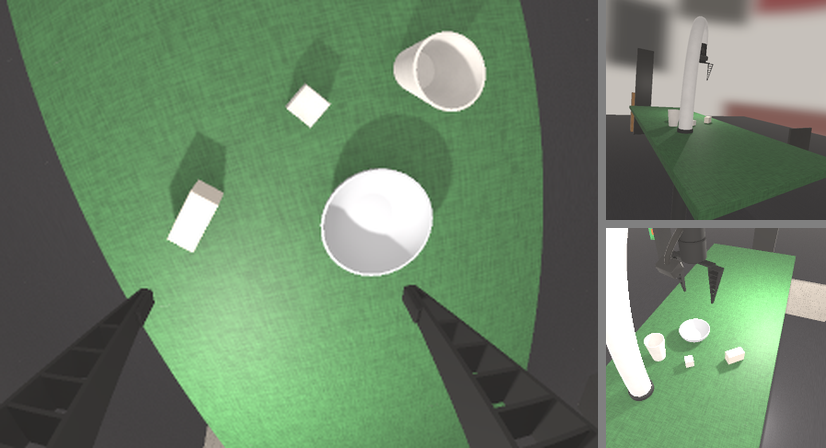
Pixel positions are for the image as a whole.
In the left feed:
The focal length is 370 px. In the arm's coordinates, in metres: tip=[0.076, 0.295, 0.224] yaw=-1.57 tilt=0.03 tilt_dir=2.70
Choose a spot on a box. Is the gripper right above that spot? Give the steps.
Box: at (195, 215)
Where the gripper would land: (280, 142)
Offset right in the image ≈ -0.100 m
Offset up in the image ≈ -0.075 m
Image right, in the arm's axes = (cos(yaw), sin(yaw)) = (cos(-1.57), sin(-1.57)) = (0.001, -1.000)
Image up, in the arm's axes = (-sin(yaw), cos(yaw)) = (1.000, 0.001)
Move = offset right × image right + offset up × image up = -0.100 × (0.001, -1.000) + (-0.075) × (1.000, 0.001) = (-0.075, 0.100) m
Goal = tip + move = (0.076, 0.295) + (-0.075, 0.100) = (0.001, 0.395) m
Length of the move = √((-0.075)² + 0.100²) = 0.125 m
Lined up (within 0.02 m)? 0.125 ≥ 0.02, so no
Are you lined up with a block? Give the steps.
Block: at (308, 105)
Where the gripper would land: (280, 142)
Offset right in the image ≈ 0.031 m
Offset up in the image ≈ 0.048 m
Image right, in the arm's axes = (cos(yaw), sin(yaw)) = (cos(-1.57), sin(-1.57)) = (0.001, -1.000)
Image up, in the arm's axes = (-sin(yaw), cos(yaw)) = (1.000, 0.001)
Move = offset right × image right + offset up × image up = 0.031 × (0.001, -1.000) + 0.048 × (1.000, 0.001) = (0.048, -0.031) m
Goal = tip + move = (0.076, 0.295) + (0.048, -0.031) = (0.124, 0.264) m
Length of the move = √(0.048² + (-0.031)²) = 0.057 m
Lined up (within 0.02 m)? 0.057 ≥ 0.02, so no
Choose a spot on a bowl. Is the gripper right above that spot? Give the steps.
Bowl: at (376, 222)
Where the gripper would land: (280, 142)
Offset right in the image ≈ 0.126 m
Offset up in the image ≈ -0.103 m
Image right, in the arm's axes = (cos(yaw), sin(yaw)) = (cos(-1.57), sin(-1.57)) = (0.001, -1.000)
Image up, in the arm's axes = (-sin(yaw), cos(yaw)) = (1.000, 0.001)
Move = offset right × image right + offset up × image up = 0.126 × (0.001, -1.000) + (-0.103) × (1.000, 0.001) = (-0.103, -0.126) m
Goal = tip + move = (0.076, 0.295) + (-0.103, -0.126) = (-0.027, 0.169) m
Length of the move = √((-0.103)² + (-0.126)²) = 0.163 m
Lined up (within 0.02 m)? 0.163 ≥ 0.02, so no
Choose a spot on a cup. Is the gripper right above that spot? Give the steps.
Cup: at (442, 71)
Where the gripper would land: (280, 142)
Offset right in the image ≈ 0.188 m
Offset up in the image ≈ 0.096 m
Image right, in the arm's axes = (cos(yaw), sin(yaw)) = (cos(-1.57), sin(-1.57)) = (0.001, -1.000)
Image up, in the arm's axes = (-sin(yaw), cos(yaw)) = (1.000, 0.001)
Move = offset right × image right + offset up × image up = 0.188 × (0.001, -1.000) + 0.096 × (1.000, 0.001) = (0.096, -0.188) m
Goal = tip + move = (0.076, 0.295) + (0.096, -0.188) = (0.172, 0.107) m
Length of the move = √(0.096² + (-0.188)²) = 0.211 m
Lined up (within 0.02 m)? 0.211 ≥ 0.02, so no
